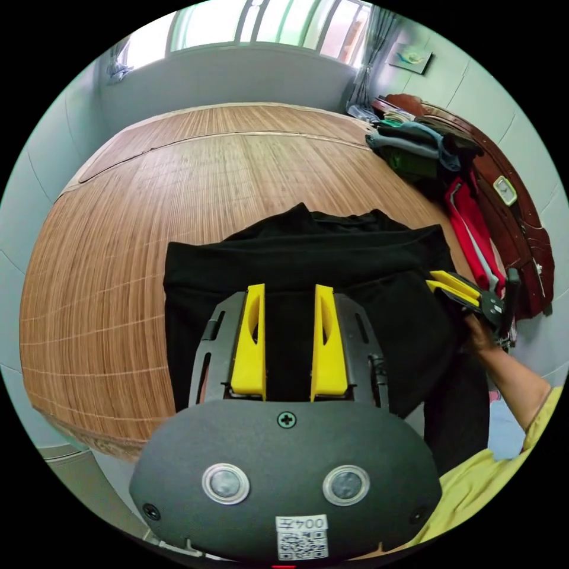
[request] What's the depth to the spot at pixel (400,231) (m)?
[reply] Its depth is about 0.331 meters.
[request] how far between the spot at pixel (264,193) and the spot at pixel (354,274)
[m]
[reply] Looks like 0.247 meters.
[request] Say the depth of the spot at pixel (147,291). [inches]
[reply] Estimated at 8.2 inches.
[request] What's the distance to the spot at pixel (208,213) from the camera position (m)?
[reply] Its depth is about 0.278 meters.
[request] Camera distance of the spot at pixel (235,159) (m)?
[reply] Approximately 0.358 meters.
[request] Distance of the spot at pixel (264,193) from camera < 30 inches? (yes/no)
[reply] Yes.
